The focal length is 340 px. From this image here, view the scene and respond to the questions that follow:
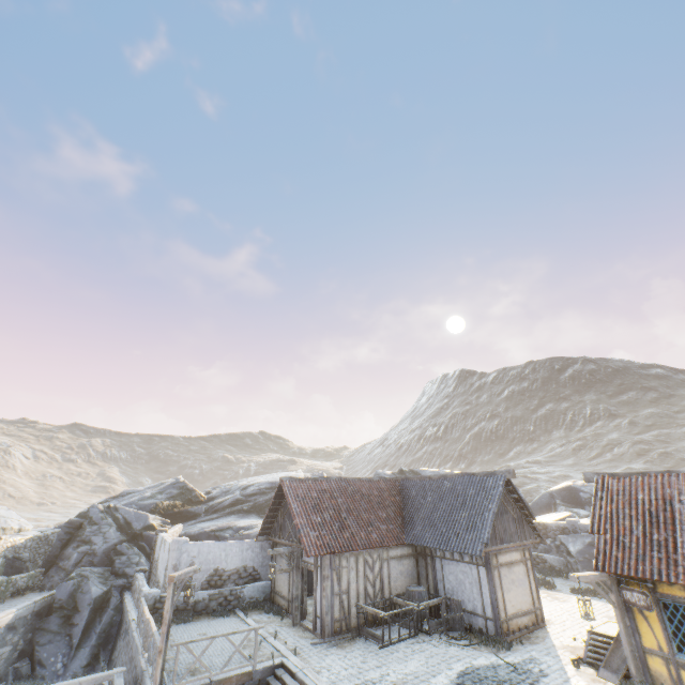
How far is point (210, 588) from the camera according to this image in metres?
17.3

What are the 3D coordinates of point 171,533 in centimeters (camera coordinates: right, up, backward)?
(-1203, -1347, -2414)

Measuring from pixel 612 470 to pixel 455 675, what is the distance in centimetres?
6087

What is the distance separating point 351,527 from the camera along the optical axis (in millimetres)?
16281

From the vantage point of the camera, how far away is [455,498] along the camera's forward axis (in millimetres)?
16703

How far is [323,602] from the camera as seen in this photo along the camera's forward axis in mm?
13945

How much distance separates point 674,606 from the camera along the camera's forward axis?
379 inches

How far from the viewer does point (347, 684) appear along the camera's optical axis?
1041cm

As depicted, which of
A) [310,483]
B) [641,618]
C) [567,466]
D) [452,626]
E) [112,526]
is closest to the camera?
[641,618]

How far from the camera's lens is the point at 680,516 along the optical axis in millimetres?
10484

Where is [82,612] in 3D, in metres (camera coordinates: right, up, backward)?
(-14.51, -15.10, -19.14)

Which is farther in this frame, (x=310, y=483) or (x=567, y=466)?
(x=567, y=466)

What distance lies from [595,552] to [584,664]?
12.2ft

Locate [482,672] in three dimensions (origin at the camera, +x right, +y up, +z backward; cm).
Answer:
(445, -1053, -1092)

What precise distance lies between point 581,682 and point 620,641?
84.3 inches

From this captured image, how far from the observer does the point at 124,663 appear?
15039 millimetres

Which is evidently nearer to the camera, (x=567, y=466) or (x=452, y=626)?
(x=452, y=626)

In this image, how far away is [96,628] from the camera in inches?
740

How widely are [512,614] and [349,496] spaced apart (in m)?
8.29

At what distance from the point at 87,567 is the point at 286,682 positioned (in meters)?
17.4

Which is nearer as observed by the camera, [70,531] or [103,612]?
[103,612]

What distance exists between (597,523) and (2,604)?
29.2m

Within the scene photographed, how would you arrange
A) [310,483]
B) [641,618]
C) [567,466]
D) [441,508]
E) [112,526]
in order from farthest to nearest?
[567,466]
[112,526]
[310,483]
[441,508]
[641,618]
